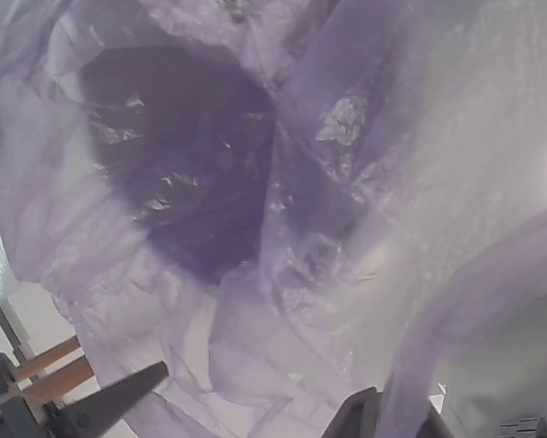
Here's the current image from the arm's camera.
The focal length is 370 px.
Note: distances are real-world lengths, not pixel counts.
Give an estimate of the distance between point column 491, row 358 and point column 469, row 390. 7.1cm.
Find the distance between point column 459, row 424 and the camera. 44.1cm.
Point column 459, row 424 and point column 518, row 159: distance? 40.0cm.
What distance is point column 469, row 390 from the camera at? 40.9cm.
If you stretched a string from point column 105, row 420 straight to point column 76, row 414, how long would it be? 1.6cm.
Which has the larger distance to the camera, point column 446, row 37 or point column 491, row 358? Point column 491, row 358.
